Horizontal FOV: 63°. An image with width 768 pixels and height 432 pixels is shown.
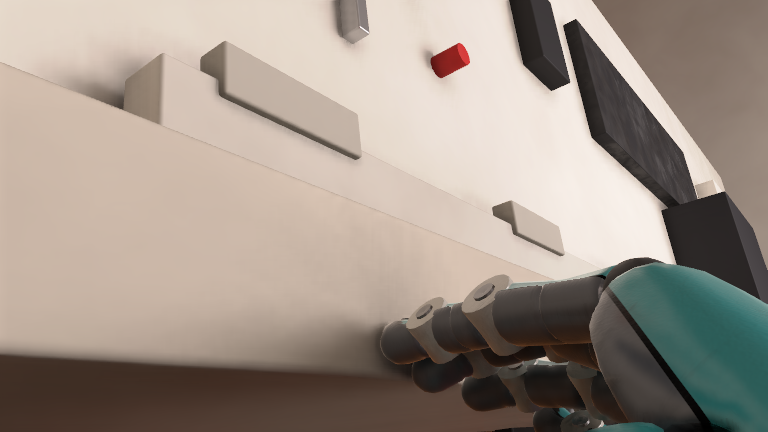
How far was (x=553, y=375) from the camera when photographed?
12.4 cm

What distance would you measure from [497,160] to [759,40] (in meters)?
2.838

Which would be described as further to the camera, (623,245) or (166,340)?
(623,245)

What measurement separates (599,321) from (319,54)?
1.296 feet

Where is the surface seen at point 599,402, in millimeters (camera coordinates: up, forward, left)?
(-34, 113, -39)

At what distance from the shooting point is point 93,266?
0.087m

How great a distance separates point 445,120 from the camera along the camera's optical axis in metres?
0.578

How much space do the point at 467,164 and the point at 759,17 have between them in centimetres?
296.9

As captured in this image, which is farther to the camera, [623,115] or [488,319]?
[623,115]

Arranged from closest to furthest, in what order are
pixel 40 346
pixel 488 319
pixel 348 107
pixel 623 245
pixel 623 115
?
pixel 40 346, pixel 488 319, pixel 348 107, pixel 623 245, pixel 623 115

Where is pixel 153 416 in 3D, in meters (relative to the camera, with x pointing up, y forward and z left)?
(-0.049, 0.152, 0.056)

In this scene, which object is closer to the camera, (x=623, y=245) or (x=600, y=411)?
(x=600, y=411)

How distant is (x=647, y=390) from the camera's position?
0.064m

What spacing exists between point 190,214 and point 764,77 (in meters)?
3.288

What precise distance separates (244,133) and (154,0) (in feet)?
0.328

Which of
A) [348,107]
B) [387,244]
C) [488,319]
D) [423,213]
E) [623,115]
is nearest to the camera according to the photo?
[488,319]

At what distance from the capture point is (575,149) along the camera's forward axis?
0.898 m

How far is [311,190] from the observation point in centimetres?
13.1

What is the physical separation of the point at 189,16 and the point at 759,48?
3171 mm

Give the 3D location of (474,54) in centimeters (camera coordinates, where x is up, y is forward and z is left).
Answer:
(17.8, 69.1, -9.9)

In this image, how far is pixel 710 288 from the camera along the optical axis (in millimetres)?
73

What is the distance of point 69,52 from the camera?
11.10 inches

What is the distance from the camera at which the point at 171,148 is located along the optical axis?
10.4 cm
